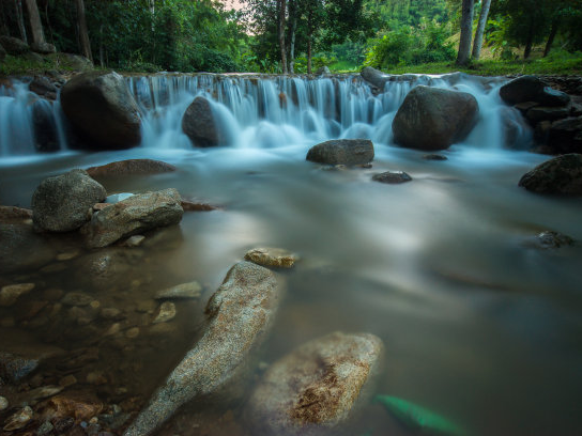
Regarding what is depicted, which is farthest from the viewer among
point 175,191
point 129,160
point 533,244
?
point 129,160

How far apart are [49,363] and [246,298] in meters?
1.05

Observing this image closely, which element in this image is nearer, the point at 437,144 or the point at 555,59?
the point at 437,144

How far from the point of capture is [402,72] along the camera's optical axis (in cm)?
1595

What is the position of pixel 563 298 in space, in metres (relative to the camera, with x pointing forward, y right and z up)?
(2.21, 1.90, -0.57)

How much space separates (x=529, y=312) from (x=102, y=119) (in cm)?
752

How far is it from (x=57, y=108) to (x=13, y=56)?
5849 mm

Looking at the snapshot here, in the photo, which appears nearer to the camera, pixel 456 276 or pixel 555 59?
pixel 456 276

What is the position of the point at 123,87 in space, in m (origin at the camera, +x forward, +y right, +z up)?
(6.45, -3.45, 2.70)

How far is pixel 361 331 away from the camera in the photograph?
188 centimetres

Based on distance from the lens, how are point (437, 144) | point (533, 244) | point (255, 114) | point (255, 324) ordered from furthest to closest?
1. point (255, 114)
2. point (437, 144)
3. point (533, 244)
4. point (255, 324)

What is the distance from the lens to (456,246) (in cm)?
301

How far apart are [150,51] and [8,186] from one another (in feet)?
44.5

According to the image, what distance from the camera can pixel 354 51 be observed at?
48.8 meters

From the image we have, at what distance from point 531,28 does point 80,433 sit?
20.3 meters

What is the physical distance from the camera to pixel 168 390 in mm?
1372

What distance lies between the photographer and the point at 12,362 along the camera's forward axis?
1507 mm

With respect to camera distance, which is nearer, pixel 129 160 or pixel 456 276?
pixel 456 276

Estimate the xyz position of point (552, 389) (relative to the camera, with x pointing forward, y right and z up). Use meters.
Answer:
(1.52, 1.26, -0.83)

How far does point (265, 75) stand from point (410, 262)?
9.84 metres

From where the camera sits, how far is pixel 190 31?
1737cm

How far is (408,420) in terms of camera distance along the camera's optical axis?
1.37 metres

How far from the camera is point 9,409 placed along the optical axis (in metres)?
1.30
